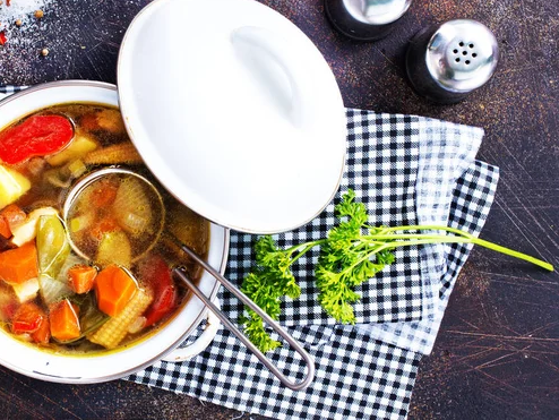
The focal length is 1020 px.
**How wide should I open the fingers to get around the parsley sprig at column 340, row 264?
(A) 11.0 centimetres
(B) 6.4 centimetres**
(B) 6.4 centimetres

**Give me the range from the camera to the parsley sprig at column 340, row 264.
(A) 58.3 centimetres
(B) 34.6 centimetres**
(A) 58.3 centimetres

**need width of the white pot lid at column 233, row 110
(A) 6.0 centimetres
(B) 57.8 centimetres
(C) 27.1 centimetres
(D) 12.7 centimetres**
(D) 12.7 centimetres

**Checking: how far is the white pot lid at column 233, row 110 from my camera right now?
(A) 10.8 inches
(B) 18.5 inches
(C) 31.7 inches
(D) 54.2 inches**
(B) 18.5 inches

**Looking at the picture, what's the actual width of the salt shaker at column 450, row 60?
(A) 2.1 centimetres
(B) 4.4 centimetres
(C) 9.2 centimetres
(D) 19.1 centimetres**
(B) 4.4 centimetres

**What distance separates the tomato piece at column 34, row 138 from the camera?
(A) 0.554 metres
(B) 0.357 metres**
(A) 0.554 metres

